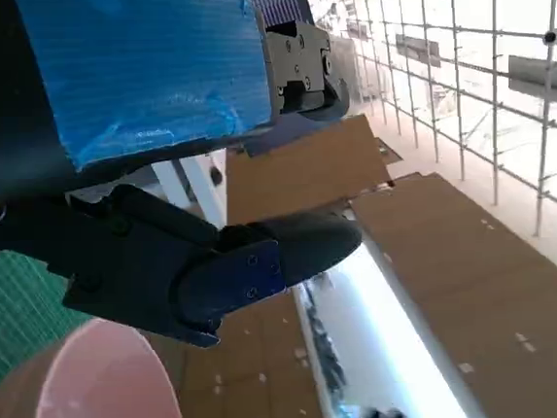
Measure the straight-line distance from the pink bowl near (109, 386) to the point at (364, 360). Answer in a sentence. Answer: The point at (364, 360) lies at a distance from the pink bowl near (109, 386) of about 2.47 meters.
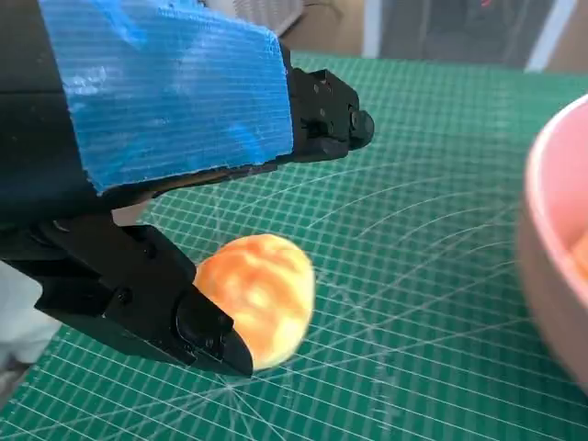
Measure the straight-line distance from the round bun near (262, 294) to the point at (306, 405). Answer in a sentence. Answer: The point at (306, 405) lies at a distance from the round bun near (262, 294) of about 0.07 meters.
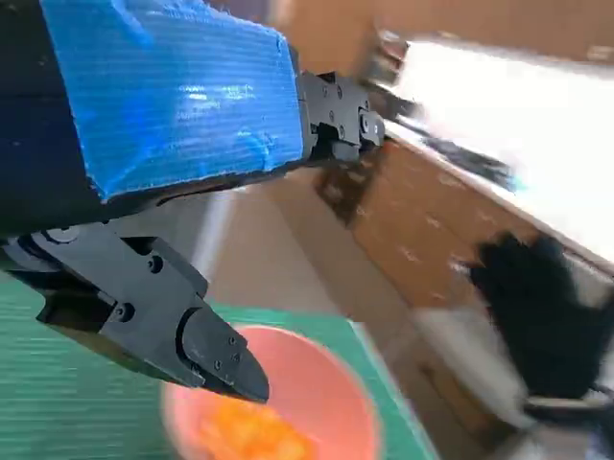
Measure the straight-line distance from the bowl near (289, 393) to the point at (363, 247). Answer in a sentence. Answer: The point at (363, 247) lies at a distance from the bowl near (289, 393) of about 2.47 meters.
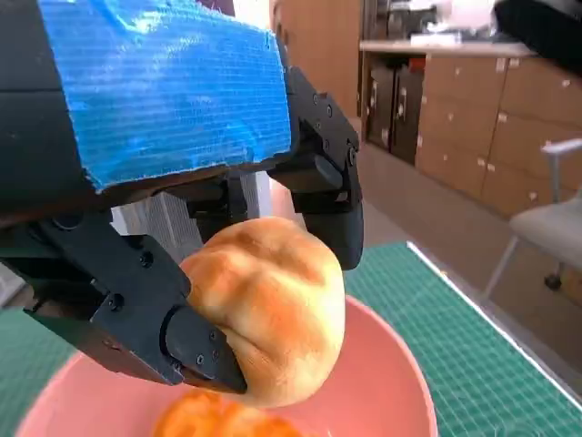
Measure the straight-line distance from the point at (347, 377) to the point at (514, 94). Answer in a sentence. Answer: The point at (514, 94) lies at a distance from the point at (347, 377) of about 2.06 meters.
